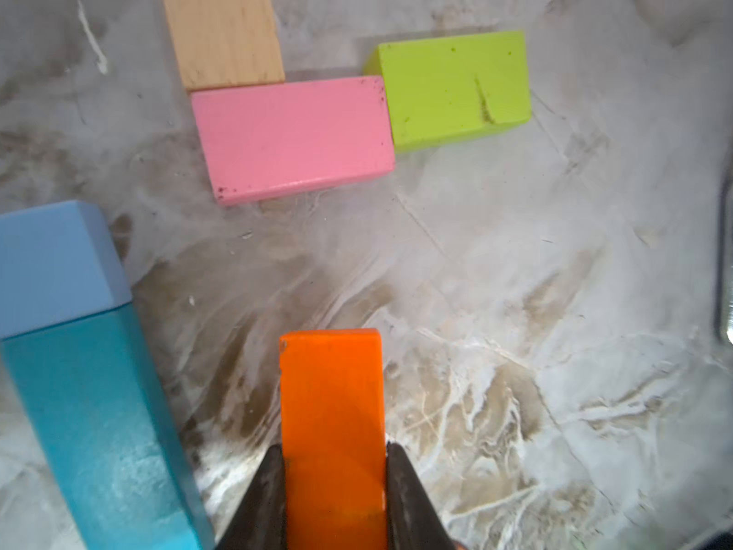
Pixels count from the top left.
Operator: What's the as-the-crow-flies distance from the pink block at pixel (292, 138) to the light blue block at pixel (7, 275)? (Unit: inches)
Robot: 3.2 inches.
Operator: What's the as-the-crow-flies distance from the teal block at pixel (93, 429) to pixel (347, 244)? (Unit: inches)
Robot: 3.8 inches.
Operator: What's the as-the-crow-flies distance from the table at pixel (521, 333) to pixel (423, 37)? (Unit: inches)
Robot: 5.0 inches.
Operator: What's the as-the-crow-flies distance from pixel (679, 421) to the orange block at pixel (330, 391)? (Unit: inches)
Robot: 9.8 inches.
Operator: What's the as-the-crow-flies distance from pixel (169, 42) to pixel (163, 441)? (Unit: inches)
Robot: 4.5 inches.
Operator: What's the as-the-crow-flies distance from pixel (98, 167) to pixel (364, 25)? (Unit: inches)
Robot: 4.0 inches.
Operator: Find the distance between the pink block at pixel (292, 138) and the camera. (Unit: inches)
Robot: 3.7 inches.
